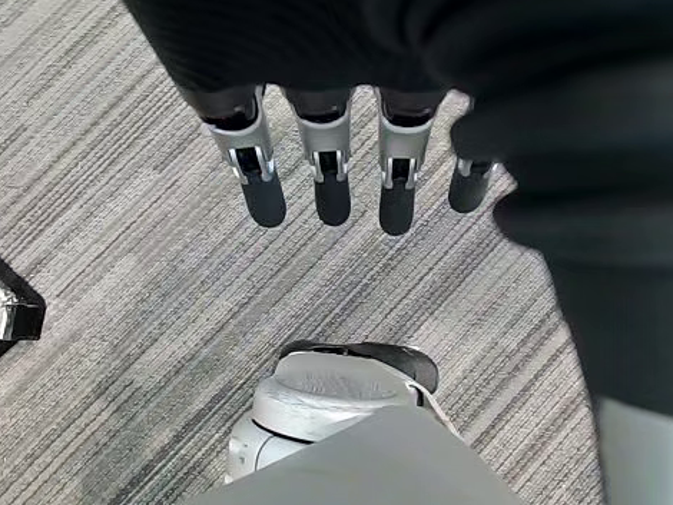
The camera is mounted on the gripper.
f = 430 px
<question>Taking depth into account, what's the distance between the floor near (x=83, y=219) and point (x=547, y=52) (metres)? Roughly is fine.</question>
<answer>0.56 m</answer>
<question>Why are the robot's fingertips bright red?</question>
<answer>They aren't red; the fingertips are black.</answer>
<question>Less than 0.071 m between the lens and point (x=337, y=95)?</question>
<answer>No</answer>
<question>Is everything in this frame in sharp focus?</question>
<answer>No, the dark shape on the right is blurry while the floor and fingers are fairly clear.</answer>
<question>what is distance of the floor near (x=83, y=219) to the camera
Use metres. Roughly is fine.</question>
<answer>0.51 m</answer>
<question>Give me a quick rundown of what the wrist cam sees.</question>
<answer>The view looks down at a striped gray floor covering, with a robot hand's fingers hanging in from the top. A large dark, ribbed shape blocks much of the right side, and white and gray robot-like parts with a dark base sit at the bottom. Part of a black object with a shiny section pokes in at the left edge.</answer>
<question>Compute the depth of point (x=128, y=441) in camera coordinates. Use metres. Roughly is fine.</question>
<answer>0.47 m</answer>
